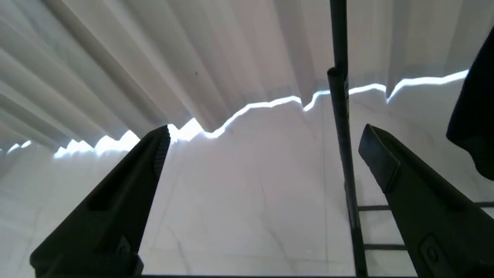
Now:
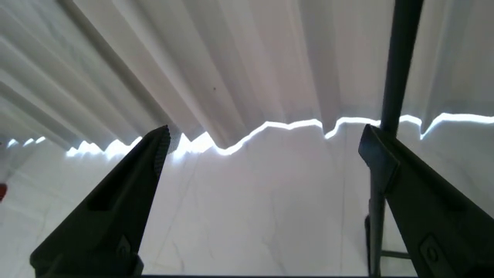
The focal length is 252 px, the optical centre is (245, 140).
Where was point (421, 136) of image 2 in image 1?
[386, 102]
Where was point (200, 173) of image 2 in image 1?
[190, 157]
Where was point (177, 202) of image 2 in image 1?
[171, 186]
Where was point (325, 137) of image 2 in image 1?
[304, 109]
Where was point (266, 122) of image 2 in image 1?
[248, 104]
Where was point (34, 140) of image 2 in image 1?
[19, 145]
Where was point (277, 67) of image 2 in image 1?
[253, 49]
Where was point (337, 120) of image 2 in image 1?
[314, 94]
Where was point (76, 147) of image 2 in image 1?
[65, 147]
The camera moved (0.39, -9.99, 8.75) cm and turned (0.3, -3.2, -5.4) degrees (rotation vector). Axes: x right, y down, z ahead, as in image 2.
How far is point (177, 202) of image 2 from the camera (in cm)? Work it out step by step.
Same point in image 1: (171, 186)
Lens distortion: small
Corrected for the turn = (171, 186) rotated by (-0.3, 3.2, 5.4) degrees = (182, 180)
Disparity in y = 180 − 202 = -22 px
Pixels from centre = 180 − 140 = 40 px
Depth = (focal length × move down − pixels from centre × move ahead) / disparity = (252 × (-9.99) − 40 × 8.75) / (-22) = (-2517.48 − 350) / (-22) = -2867.48 / (-22) = 130.3 cm
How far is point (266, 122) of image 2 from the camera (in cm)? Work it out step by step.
Same point in image 1: (248, 104)
Lens distortion: small
Corrected for the turn = (248, 104) rotated by (-0.3, 3.2, 5.4) degrees = (265, 106)
Disparity in y = 106 − 122 = -16 px
Pixels from centre = 106 − 140 = -34 px
Depth = (focal length × move down − pixels from centre × move ahead) / disparity = (252 × (-9.99) − (-34) × 8.75) / (-16) = (-2517.48 − (-297.5)) / (-16) = -2219.98 / (-16) = 138.7 cm
